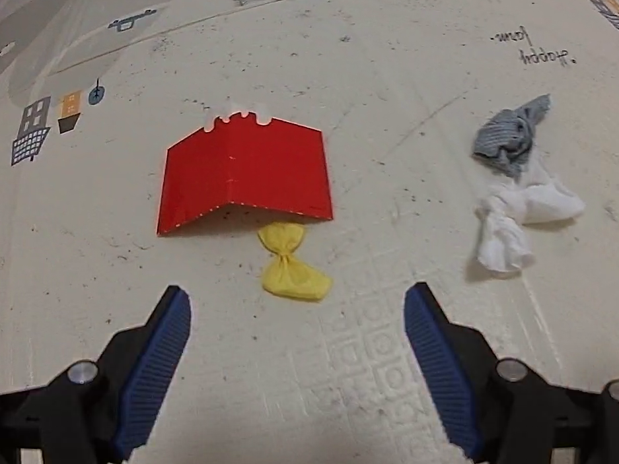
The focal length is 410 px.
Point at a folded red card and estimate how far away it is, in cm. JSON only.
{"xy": [245, 178], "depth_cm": 29.0}
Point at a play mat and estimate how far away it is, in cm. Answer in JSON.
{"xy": [359, 422], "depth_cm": 22.5}
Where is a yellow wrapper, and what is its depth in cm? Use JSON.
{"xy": [294, 267], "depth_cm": 28.3}
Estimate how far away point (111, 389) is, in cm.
7.1
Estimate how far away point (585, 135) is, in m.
0.331
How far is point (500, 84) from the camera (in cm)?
37.4
